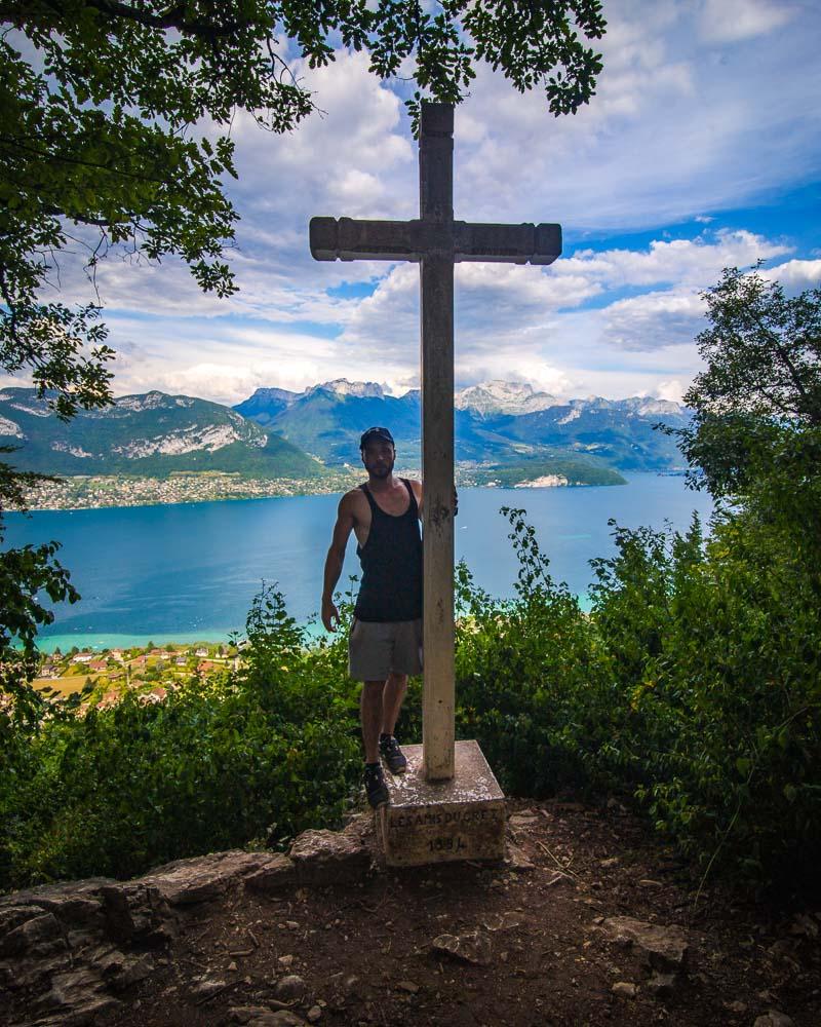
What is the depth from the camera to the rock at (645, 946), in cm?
267.4
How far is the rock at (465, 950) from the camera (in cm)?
271.5
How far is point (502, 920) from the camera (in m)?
2.922
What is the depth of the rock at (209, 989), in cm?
252.5
